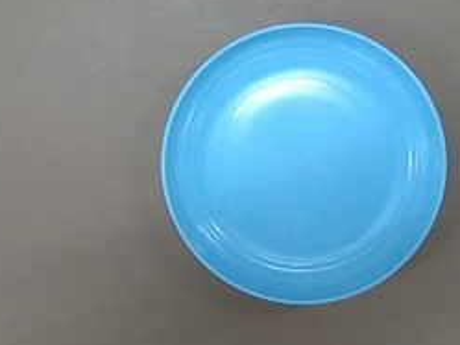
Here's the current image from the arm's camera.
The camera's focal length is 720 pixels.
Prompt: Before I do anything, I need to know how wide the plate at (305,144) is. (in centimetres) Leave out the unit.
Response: 19.8

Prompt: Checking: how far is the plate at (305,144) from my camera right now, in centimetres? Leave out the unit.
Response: 51.9

